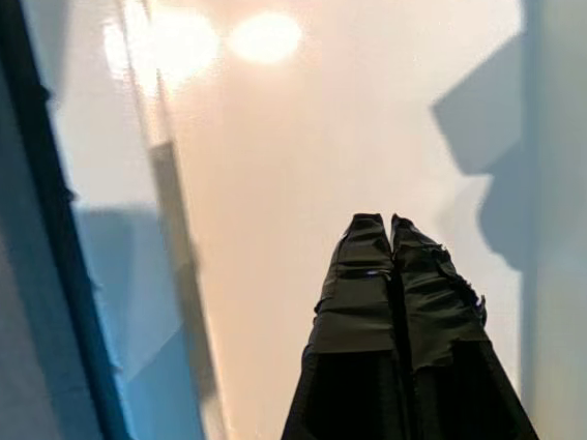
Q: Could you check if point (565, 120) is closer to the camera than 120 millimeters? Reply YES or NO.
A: NO
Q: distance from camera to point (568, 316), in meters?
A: ~0.306 meters
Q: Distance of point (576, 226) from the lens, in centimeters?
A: ~28.8 centimeters
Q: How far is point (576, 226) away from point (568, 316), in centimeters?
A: ~4.7 centimeters
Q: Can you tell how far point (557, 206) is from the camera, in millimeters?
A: ~297 millimeters
